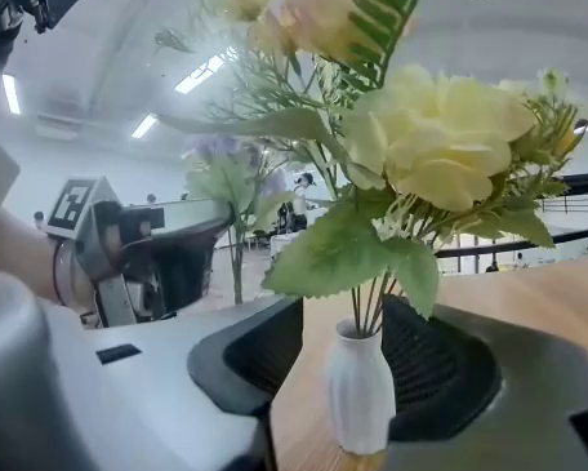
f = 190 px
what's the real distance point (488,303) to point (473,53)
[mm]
4165 millimetres
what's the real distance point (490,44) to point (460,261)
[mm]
6722 millimetres
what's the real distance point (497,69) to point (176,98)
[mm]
6370 millimetres
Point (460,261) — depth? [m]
5.509 metres
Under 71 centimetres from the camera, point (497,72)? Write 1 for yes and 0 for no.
0
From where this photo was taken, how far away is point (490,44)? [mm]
1118 millimetres
